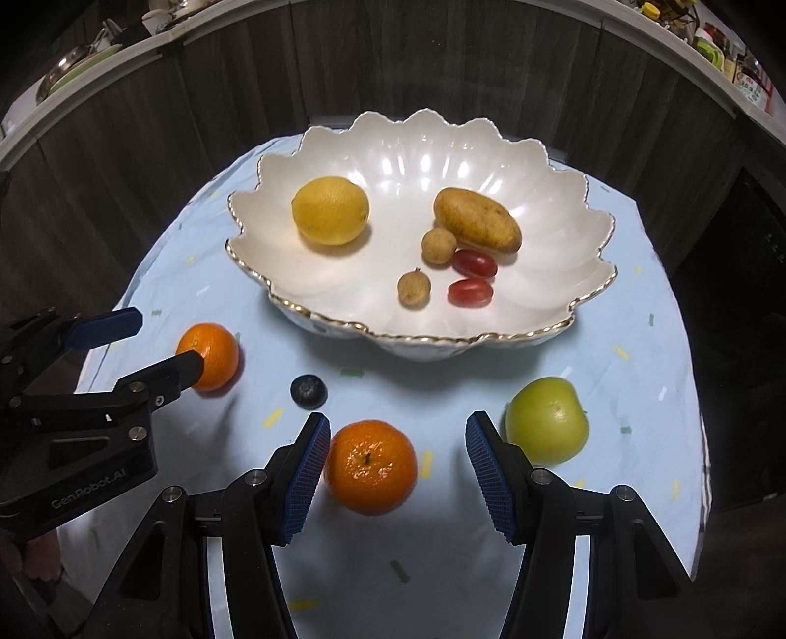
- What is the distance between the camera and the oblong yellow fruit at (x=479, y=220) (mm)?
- 206 millimetres
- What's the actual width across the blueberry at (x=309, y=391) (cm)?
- 2 centimetres
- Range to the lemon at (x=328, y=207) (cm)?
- 19 centimetres
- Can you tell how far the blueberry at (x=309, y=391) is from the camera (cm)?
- 17 centimetres
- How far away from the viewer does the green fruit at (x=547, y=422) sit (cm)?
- 13 centimetres
